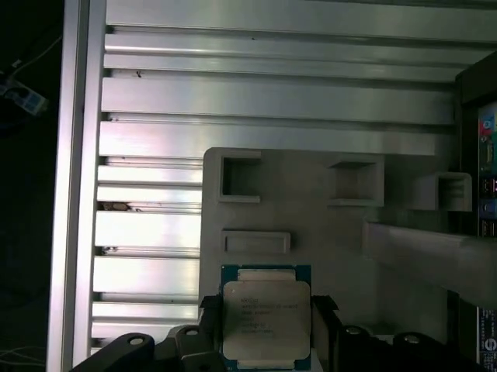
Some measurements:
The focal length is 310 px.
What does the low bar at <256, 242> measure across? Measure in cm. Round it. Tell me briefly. 2 centimeters, roughly.
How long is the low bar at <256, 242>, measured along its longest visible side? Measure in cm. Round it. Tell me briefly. Estimated 5 centimeters.
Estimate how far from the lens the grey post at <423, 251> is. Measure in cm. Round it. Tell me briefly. About 18 centimeters.
